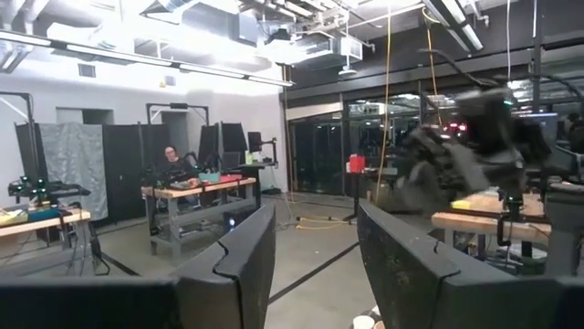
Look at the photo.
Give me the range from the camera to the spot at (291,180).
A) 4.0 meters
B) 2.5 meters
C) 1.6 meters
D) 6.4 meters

D)

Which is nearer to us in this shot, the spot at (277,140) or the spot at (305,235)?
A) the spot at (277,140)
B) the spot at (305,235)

B)

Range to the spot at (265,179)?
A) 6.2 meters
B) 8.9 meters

A)

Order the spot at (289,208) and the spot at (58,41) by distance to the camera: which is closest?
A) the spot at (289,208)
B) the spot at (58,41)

B)

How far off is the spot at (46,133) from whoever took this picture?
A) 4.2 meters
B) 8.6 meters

A)

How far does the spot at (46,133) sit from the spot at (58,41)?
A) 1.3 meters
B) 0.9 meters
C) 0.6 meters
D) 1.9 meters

A)

